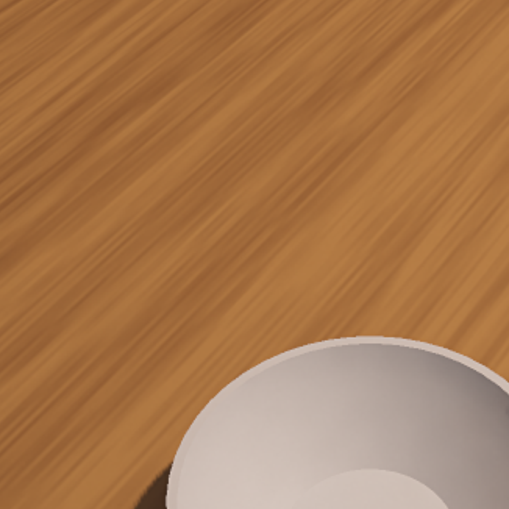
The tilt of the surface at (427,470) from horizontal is 44 degrees.
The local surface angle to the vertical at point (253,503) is 44 degrees.
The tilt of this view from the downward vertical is 47 degrees.
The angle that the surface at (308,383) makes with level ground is 53 degrees.
